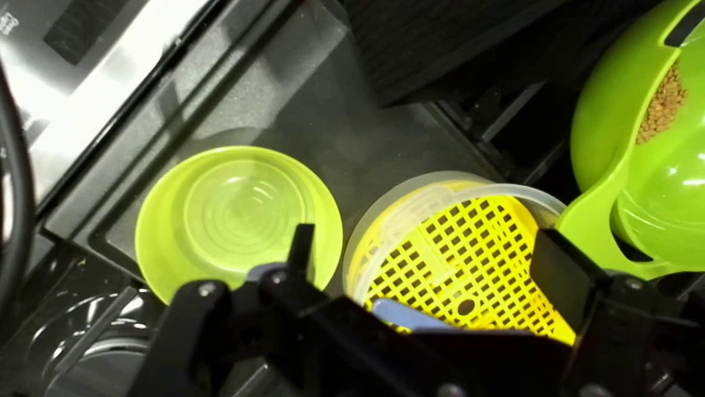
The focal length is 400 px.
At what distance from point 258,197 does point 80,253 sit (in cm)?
13.1

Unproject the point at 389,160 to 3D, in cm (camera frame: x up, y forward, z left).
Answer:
(2.8, 29.7, -2.7)

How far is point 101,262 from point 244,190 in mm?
120

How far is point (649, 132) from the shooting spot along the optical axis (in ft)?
1.055

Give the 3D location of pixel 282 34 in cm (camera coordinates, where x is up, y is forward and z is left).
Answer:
(10.3, 25.5, 4.5)

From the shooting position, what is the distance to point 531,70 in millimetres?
225

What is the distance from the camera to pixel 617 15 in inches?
10.55

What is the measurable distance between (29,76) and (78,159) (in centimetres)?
6.0

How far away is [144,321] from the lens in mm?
326

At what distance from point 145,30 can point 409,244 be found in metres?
0.226

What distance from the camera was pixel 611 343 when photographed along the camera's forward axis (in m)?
0.083

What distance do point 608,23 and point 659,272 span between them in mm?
167

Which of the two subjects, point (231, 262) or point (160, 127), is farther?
point (231, 262)

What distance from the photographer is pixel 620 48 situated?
0.788ft

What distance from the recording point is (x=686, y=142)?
32.5cm

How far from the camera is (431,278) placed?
0.986 feet

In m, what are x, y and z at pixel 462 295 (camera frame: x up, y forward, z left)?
(-0.075, 0.311, -0.084)

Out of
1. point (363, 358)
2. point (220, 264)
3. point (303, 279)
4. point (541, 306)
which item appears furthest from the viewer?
point (541, 306)

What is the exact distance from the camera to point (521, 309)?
332mm

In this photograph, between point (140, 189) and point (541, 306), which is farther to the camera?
point (541, 306)

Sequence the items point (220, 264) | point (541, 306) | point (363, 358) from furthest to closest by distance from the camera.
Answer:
point (541, 306) → point (220, 264) → point (363, 358)

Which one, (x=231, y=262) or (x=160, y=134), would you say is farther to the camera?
(x=231, y=262)

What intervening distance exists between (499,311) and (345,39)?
24.2 cm
